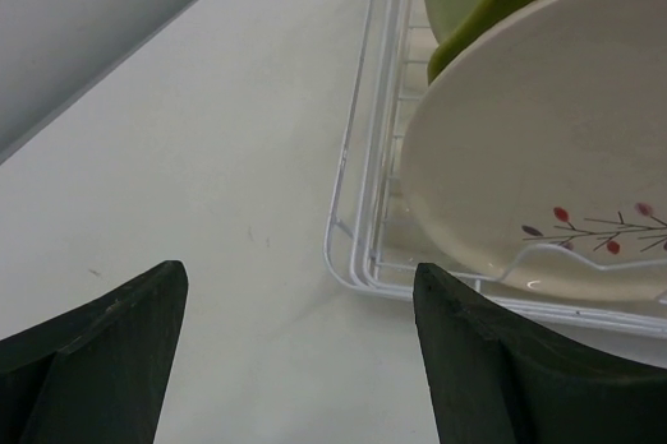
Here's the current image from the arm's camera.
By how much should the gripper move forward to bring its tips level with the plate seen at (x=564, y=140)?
About 0.08 m

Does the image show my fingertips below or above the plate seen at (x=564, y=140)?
Below

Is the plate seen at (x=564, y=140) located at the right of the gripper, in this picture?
Yes

